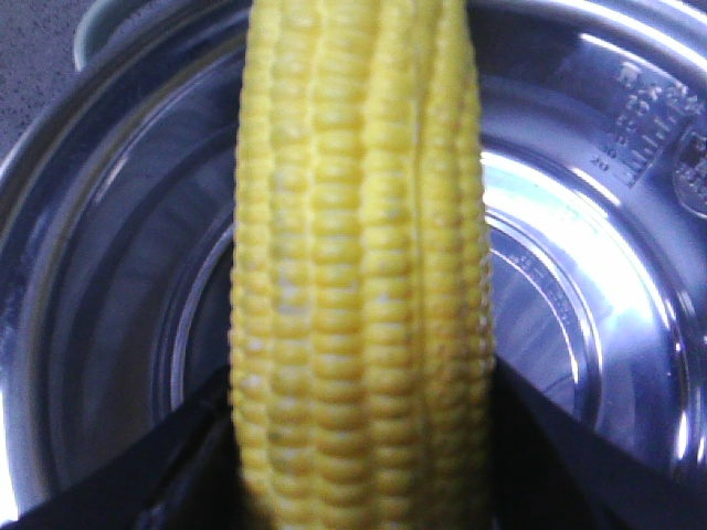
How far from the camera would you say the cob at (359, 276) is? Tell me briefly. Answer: 7.8 cm.
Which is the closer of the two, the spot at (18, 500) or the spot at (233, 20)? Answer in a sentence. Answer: The spot at (18, 500) is in front.
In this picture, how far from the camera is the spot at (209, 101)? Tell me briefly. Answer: About 17.6 cm from the camera.
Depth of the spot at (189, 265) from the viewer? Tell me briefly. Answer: 19.8 cm, roughly.
